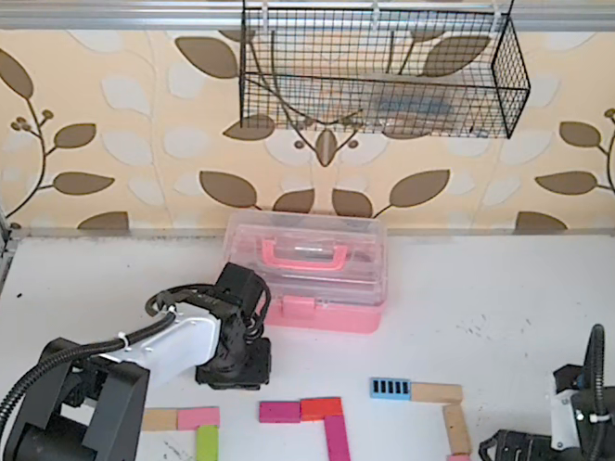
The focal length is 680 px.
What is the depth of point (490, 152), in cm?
113.2
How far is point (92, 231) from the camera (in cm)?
125.8
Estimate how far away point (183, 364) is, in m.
0.689
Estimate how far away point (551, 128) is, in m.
1.089
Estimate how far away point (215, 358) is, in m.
0.747
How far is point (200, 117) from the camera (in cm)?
105.5
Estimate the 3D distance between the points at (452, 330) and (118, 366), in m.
0.661
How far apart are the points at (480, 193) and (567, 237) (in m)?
0.194
